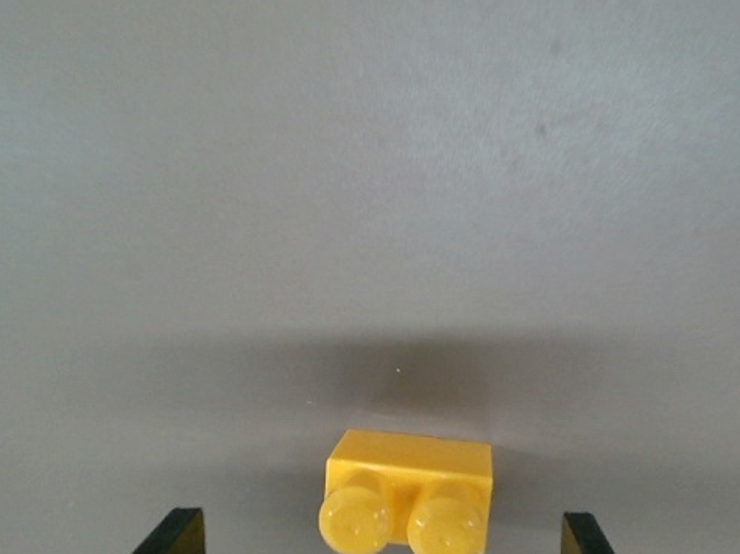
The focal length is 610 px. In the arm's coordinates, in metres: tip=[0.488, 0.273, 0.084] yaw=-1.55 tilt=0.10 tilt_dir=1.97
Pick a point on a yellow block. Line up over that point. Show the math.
Yellow block: pixel (416, 490)
Spot straight below the gripper: (419, 418)
Gap right in the image ≈ 0.002 m
Gap up in the image ≈ -0.015 m
Image right, in the arm's axes = (cos(yaw), sin(yaw)) = (cos(-1.55), sin(-1.55)) = (0.021, -1.000)
Image up, in the arm's axes = (-sin(yaw), cos(yaw)) = (1.000, 0.021)
Move = gap right × image right + gap up × image up = 0.002 × (0.021, -1.000) + (-0.015) × (1.000, 0.021) = (-0.015, -0.002) m
New position = tip + move = (0.488, 0.273) + (-0.015, -0.002) = (0.473, 0.271) m
Distance to move = √((-0.015)² + (-0.002)²) = 0.015 m
Lined up to begin with (within 0.02 m)? 0.015 < 0.02, so yes
